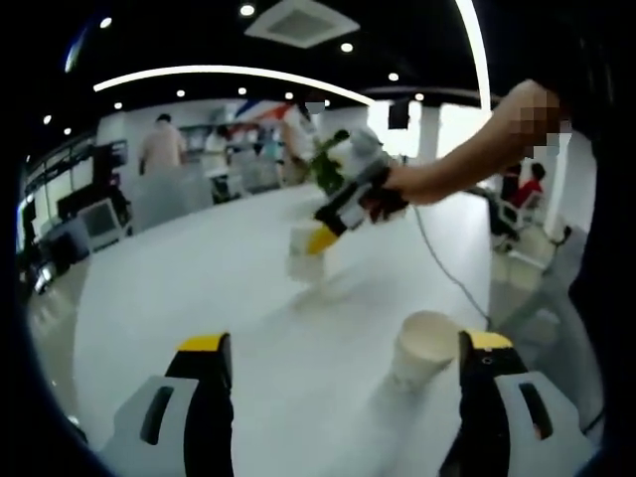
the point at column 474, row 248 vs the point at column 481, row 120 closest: point at column 474, row 248
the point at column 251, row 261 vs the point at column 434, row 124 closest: point at column 251, row 261
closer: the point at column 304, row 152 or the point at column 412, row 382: point at column 412, row 382
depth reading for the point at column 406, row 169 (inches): 11.3
